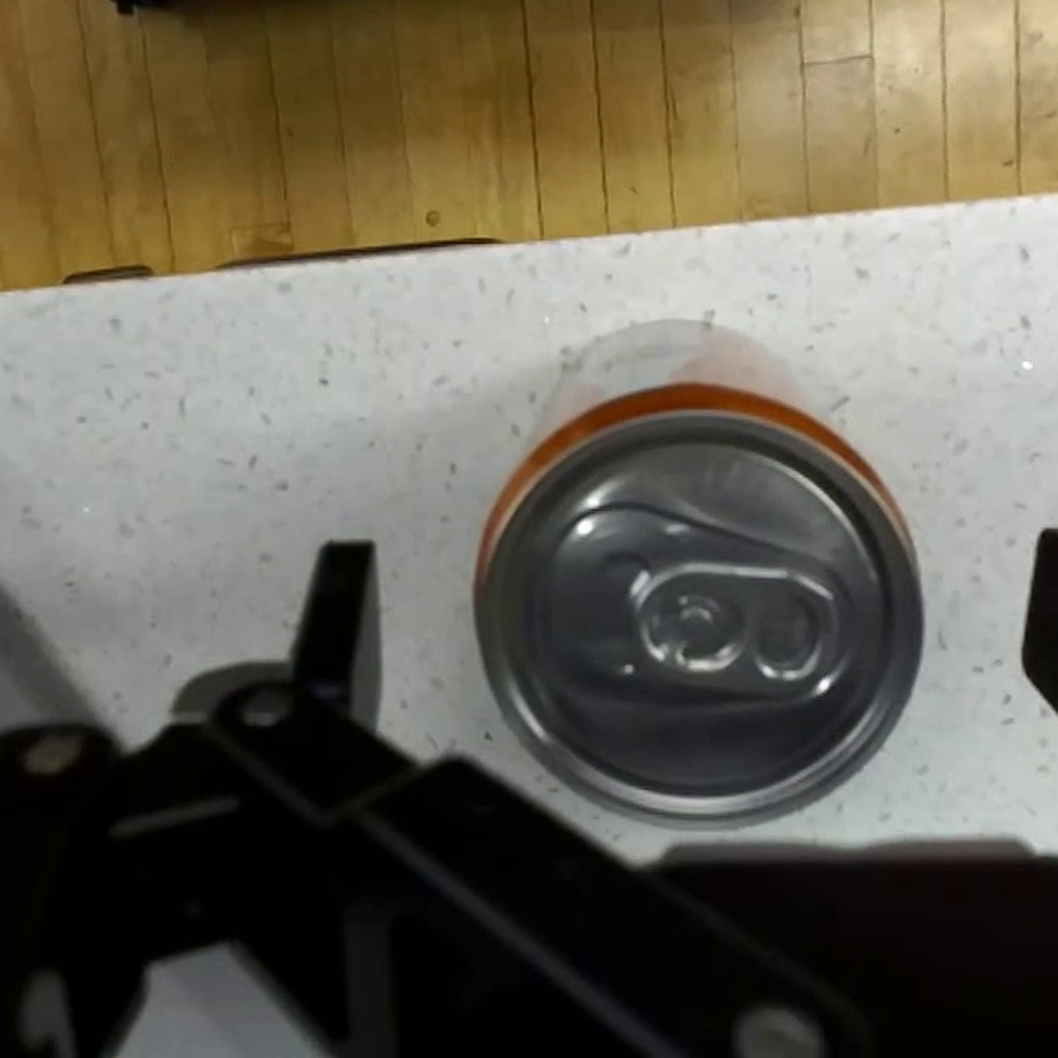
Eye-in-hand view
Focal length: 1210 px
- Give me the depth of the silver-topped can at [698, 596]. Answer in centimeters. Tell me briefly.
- The silver-topped can at [698, 596] is at a depth of 15 centimeters.
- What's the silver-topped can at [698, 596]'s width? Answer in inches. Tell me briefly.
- Side to side, the width of the silver-topped can at [698, 596] is about 2 inches.
